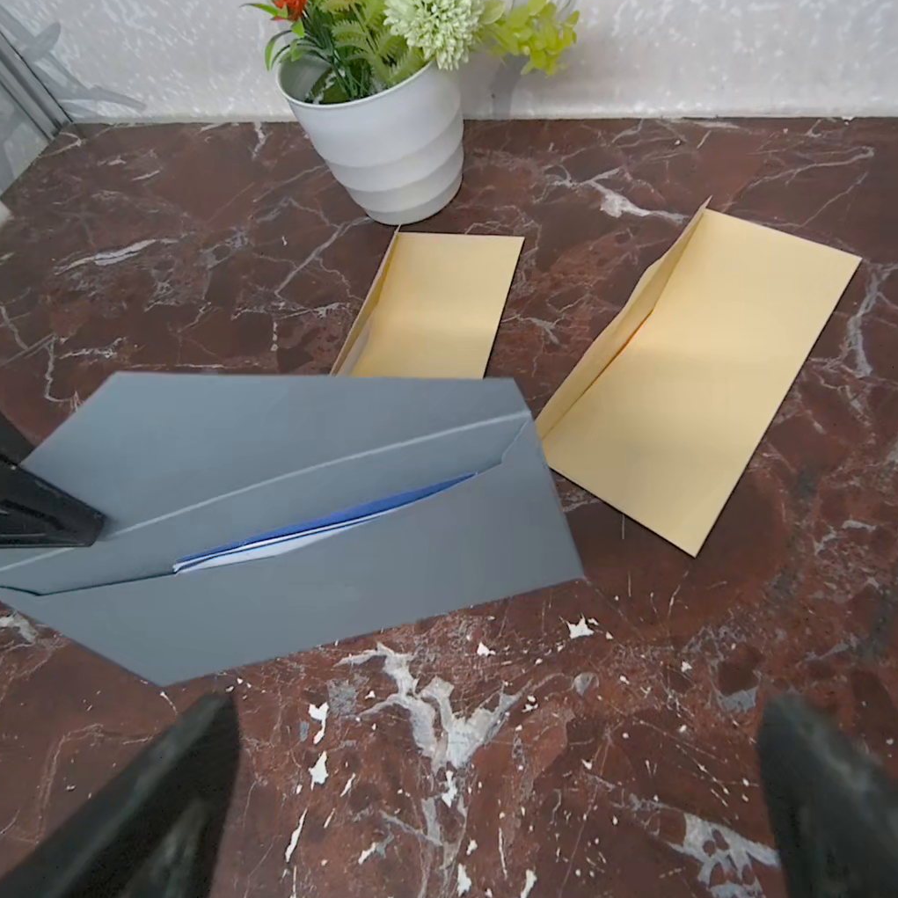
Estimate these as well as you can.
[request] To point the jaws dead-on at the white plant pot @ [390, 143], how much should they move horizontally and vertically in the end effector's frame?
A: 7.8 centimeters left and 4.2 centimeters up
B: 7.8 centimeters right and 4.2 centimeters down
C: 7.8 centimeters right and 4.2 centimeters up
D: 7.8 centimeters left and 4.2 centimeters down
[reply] A
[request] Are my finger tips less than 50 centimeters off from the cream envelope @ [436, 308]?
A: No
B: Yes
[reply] B
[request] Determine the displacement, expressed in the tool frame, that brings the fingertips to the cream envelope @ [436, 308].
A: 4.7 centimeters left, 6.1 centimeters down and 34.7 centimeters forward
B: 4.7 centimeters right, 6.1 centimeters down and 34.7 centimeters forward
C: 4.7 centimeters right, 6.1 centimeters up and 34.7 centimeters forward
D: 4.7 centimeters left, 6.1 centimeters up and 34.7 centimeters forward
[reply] A
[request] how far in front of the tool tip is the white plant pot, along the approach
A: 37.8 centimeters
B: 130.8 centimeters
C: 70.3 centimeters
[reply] A
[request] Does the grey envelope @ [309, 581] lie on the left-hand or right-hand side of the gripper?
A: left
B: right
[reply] A
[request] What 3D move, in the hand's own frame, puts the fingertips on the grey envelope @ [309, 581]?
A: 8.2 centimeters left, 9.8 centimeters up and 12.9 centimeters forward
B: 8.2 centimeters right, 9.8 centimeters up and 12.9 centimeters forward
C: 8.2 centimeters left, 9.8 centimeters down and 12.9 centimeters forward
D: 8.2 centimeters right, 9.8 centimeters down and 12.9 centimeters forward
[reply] C
